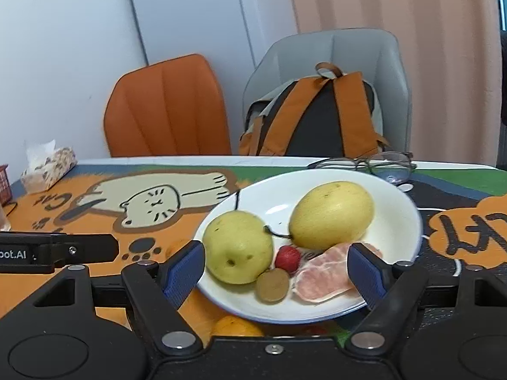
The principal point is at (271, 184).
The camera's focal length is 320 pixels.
What translation vector, in metres, points from the camera to the small brown kiwi? Axes: x forward, y left, z up. Answer: (0.242, 0.001, -0.089)
Output the position of the red berry relative to the camera: x, y, z in metres, axes x forward, y left, z up. Answer: (0.260, -0.011, -0.075)
